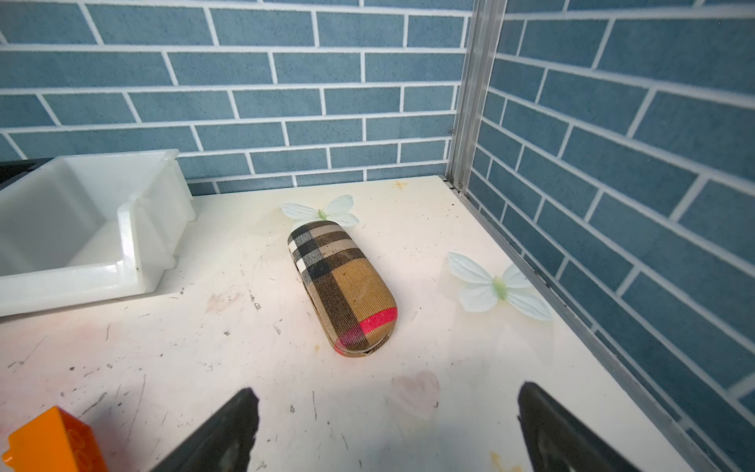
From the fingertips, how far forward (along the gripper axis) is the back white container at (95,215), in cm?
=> Looks like 24.5 centimeters.
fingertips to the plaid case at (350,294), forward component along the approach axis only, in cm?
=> 12.2 centimeters along the approach axis.
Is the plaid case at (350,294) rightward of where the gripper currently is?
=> No.
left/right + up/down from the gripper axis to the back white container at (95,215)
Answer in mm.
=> It's 359 millimeters to the left and 29 millimeters down in the gripper's frame.
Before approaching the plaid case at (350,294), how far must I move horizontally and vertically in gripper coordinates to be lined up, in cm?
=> The alignment correction needed for the plaid case at (350,294) in the tool frame is 2.8 centimeters to the left and 4.8 centimeters down.
